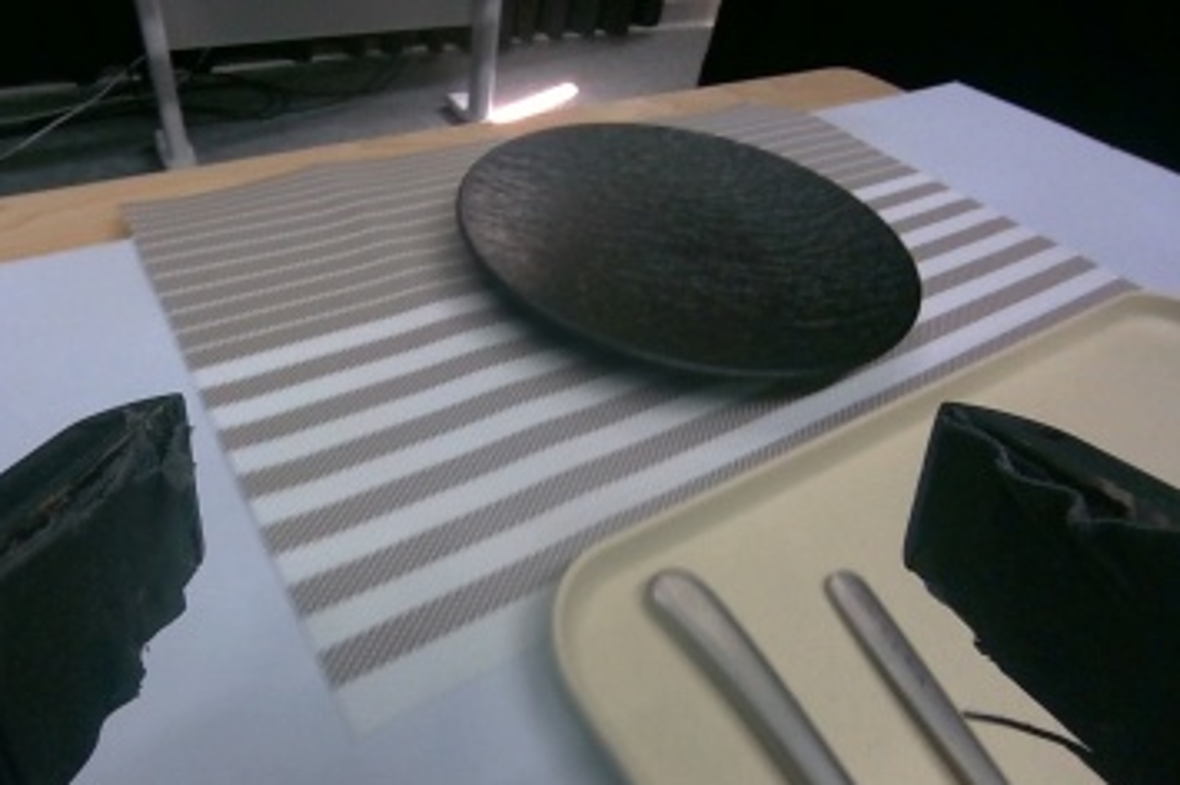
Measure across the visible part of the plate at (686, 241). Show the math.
Actual size ~ 20.3 cm
Edge pixels: (461, 193), (919, 308)
Size in the image = sqrt((919 - 461)**2 + (308 - 193)**2) = 472 px
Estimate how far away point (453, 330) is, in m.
0.297
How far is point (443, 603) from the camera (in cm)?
20.8
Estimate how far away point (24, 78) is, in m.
1.736
